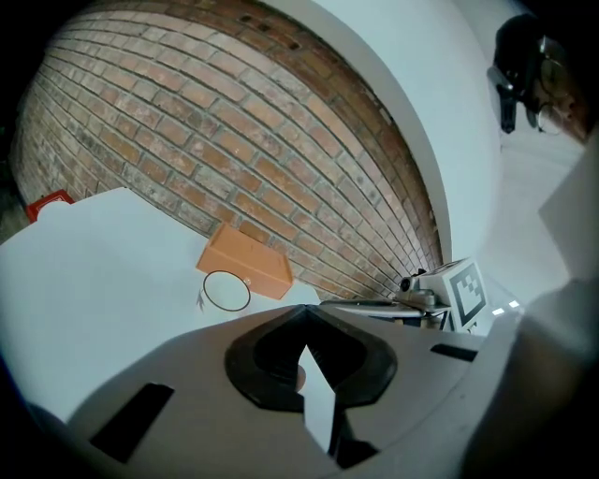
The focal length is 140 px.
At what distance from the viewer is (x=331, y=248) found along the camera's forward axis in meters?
0.521

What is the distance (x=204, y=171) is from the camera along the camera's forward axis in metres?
0.307

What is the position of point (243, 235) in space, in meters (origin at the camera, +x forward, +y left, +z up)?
(0.400, 0.169, 0.004)

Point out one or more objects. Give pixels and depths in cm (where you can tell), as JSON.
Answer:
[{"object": "orange box", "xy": [245, 265], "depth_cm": 30.5}, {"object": "cup", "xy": [226, 291]}]

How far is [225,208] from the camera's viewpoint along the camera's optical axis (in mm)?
362

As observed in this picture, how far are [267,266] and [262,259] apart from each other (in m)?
0.024

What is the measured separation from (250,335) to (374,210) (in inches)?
21.99

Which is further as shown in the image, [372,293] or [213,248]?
[372,293]

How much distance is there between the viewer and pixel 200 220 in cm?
35.4

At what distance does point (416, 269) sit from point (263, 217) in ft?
3.484

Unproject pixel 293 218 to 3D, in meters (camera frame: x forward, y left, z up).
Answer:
(0.431, 0.024, 0.056)

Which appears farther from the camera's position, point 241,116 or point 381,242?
point 381,242

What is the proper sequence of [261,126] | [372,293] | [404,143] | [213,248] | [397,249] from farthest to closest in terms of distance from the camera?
[372,293]
[397,249]
[404,143]
[261,126]
[213,248]

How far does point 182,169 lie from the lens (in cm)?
28.5

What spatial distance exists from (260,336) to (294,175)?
1.265 ft

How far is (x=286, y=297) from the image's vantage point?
413mm

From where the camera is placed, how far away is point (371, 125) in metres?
0.359

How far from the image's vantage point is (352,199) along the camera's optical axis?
1.502 ft
